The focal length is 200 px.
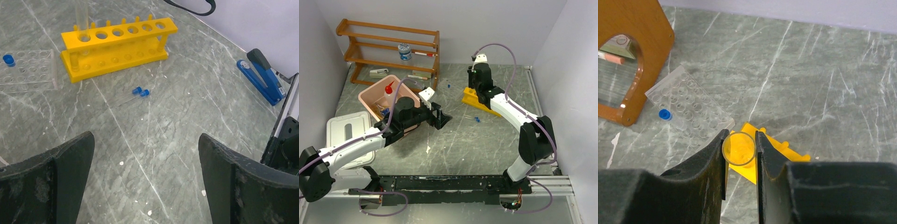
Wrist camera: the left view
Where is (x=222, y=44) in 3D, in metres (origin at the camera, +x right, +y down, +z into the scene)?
(0.213, -0.195, 0.582)

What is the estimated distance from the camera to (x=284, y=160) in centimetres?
41.9

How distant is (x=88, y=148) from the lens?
137mm

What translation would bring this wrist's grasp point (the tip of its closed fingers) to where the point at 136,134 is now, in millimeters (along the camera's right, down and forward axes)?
(-23, 25, 242)

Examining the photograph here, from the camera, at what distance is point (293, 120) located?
48.9 centimetres

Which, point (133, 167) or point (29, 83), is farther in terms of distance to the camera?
point (29, 83)

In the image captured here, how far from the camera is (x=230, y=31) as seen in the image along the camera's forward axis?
0.639 meters

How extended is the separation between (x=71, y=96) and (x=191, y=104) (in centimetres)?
25.5

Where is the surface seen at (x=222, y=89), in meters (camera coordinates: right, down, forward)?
(0.182, -0.055, 0.497)

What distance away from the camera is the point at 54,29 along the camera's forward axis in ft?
1.544

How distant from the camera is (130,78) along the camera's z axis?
0.452 metres

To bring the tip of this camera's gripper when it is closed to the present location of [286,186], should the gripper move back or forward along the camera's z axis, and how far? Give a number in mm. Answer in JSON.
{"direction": "back", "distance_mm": 97}

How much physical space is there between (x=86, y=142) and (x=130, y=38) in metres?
0.302

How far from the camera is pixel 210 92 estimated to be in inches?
19.06

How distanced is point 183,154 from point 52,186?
0.326 m

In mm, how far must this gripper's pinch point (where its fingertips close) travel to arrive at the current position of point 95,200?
228

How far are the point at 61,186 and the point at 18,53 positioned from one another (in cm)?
41.9

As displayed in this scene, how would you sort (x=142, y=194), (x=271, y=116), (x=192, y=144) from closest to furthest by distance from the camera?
(x=142, y=194)
(x=192, y=144)
(x=271, y=116)

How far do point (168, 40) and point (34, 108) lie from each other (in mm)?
359

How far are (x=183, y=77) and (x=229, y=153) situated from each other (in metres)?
0.402

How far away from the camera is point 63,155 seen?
100mm

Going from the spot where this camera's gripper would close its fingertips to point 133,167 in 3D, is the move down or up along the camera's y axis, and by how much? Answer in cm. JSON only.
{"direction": "down", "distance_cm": 8.1}

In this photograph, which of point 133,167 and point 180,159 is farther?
point 180,159

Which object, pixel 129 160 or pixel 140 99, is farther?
pixel 140 99

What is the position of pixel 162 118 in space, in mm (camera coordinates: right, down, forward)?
(27, 14, 421)

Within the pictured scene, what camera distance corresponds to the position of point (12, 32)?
440 mm

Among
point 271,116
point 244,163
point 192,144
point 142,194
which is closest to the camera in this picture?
point 244,163
